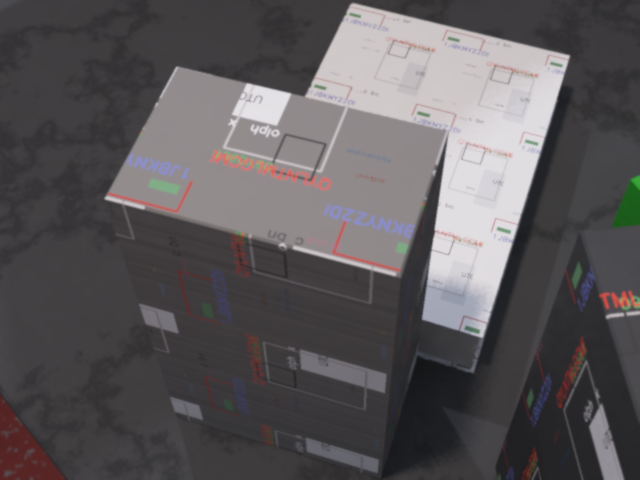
Let me know whether the box located at x=281, y=261 is farther from the camera than 0.14 m. Answer: yes
Relative to the spot at pixel x=534, y=382, how far back does the spot at pixel x=153, y=29 sit? Answer: roughly 0.238 m
Compared with the spot at pixel x=86, y=464, is the spot at pixel x=536, y=421 closer to the camera? Answer: yes
At what distance from the camera does the spot at pixel x=279, y=106 appear? Answer: roughly 0.332 m
Tell me which of the spot at pixel x=370, y=428 and the spot at pixel x=358, y=174 sits nearer to the lens. Answer: the spot at pixel x=358, y=174
